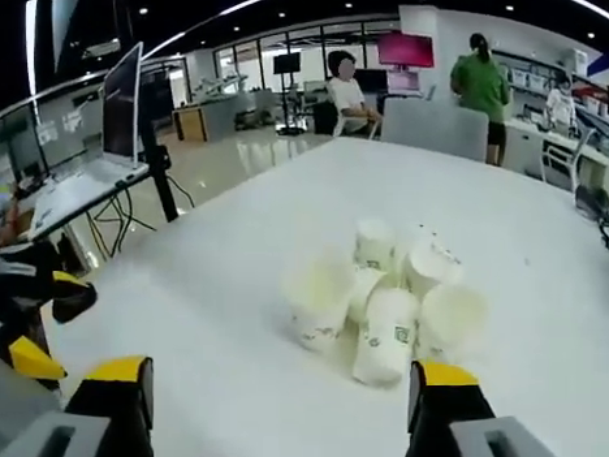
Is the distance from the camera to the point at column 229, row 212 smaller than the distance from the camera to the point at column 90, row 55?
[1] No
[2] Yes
2
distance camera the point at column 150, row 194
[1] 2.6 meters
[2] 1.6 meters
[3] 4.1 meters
1
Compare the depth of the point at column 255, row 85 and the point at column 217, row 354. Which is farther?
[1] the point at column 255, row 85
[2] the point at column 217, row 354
1
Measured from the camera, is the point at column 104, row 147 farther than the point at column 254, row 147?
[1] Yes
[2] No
2
